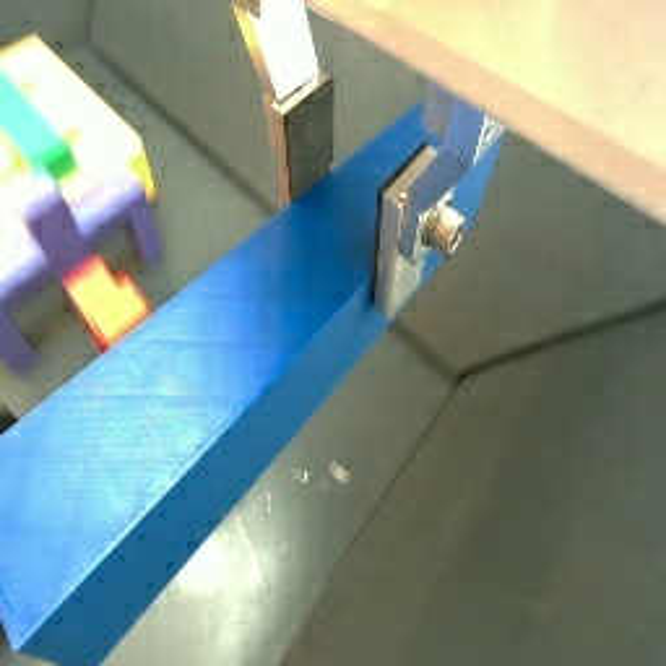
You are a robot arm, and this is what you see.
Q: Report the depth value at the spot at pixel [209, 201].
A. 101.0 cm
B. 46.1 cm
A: B
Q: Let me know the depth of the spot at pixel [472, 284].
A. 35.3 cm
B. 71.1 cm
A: A
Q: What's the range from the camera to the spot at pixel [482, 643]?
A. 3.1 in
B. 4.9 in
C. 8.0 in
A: C
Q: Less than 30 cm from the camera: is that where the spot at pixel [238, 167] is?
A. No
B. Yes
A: A
